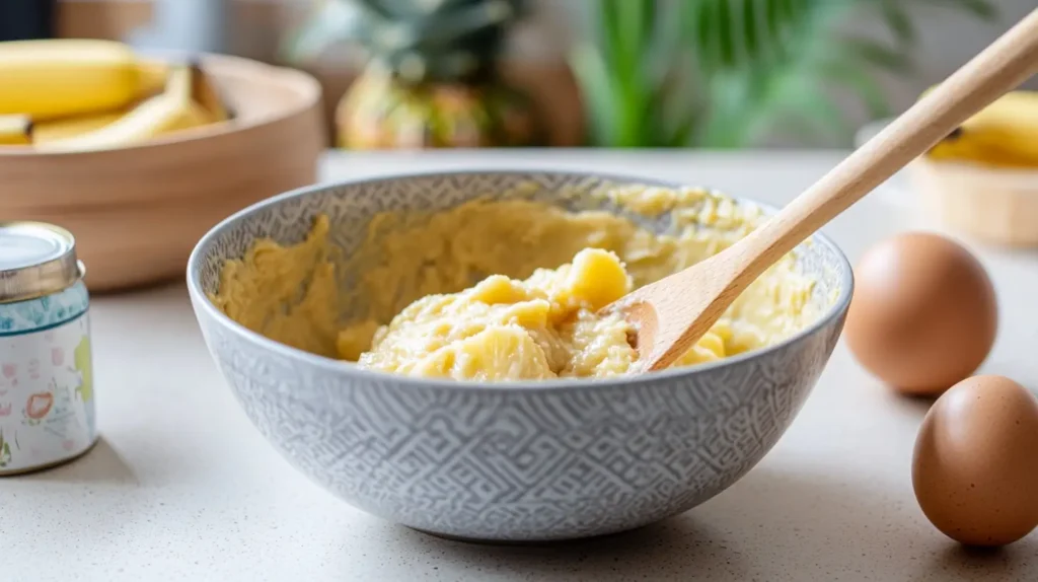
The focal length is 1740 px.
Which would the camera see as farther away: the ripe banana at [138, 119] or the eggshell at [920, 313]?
Looks like the ripe banana.

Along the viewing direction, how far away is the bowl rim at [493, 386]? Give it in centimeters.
It's roughly 47.0cm from the lens.

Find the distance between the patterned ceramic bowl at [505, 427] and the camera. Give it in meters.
Close to 0.474m.

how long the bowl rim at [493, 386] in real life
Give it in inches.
around 7.5in

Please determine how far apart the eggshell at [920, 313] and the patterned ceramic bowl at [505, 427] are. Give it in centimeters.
Roughly 20.9cm.

